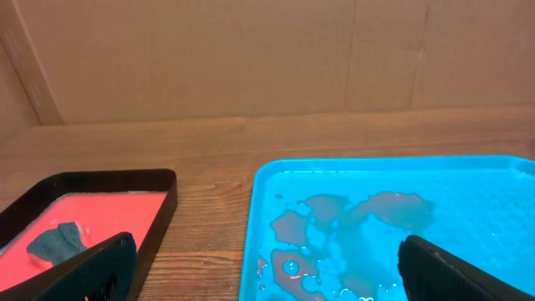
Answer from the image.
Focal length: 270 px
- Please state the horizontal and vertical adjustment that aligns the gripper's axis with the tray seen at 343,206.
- 3.8 inches to the right / 5.6 inches down
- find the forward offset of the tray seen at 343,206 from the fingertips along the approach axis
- 8.2 inches
